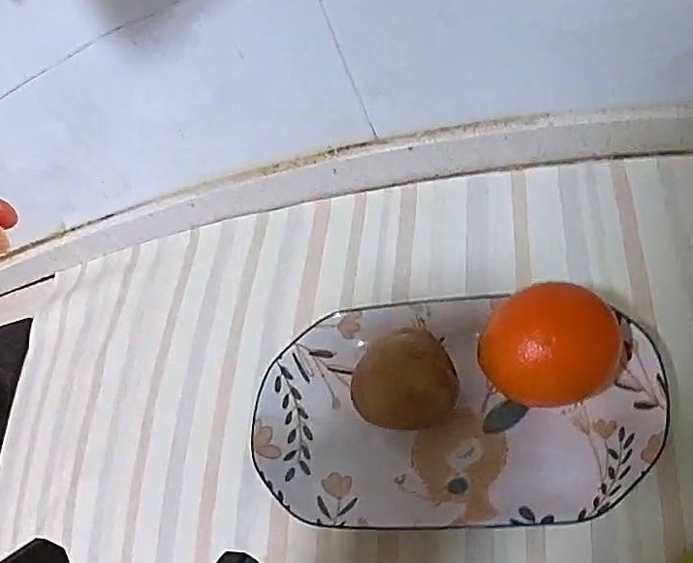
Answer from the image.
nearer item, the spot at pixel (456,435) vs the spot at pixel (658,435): The spot at pixel (658,435).
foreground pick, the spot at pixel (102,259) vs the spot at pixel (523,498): The spot at pixel (523,498).
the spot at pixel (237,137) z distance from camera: 52 centimetres.
